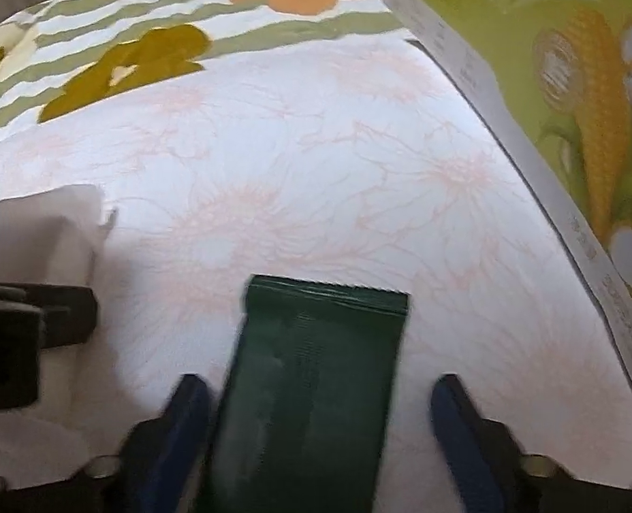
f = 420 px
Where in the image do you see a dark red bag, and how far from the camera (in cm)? can't see any dark red bag
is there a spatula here no
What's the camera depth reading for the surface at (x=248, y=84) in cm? 20.8
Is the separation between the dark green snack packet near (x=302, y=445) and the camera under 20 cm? yes
